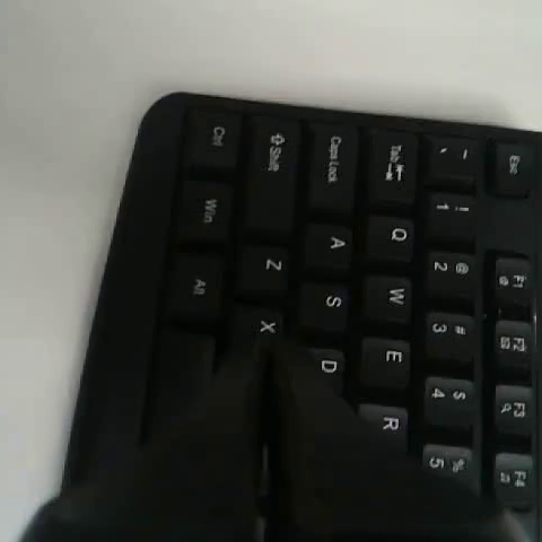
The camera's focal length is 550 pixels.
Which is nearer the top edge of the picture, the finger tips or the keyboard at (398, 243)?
the keyboard at (398, 243)
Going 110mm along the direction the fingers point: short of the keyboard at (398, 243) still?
no
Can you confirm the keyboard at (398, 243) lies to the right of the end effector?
yes
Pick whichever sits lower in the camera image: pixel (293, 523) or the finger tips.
pixel (293, 523)
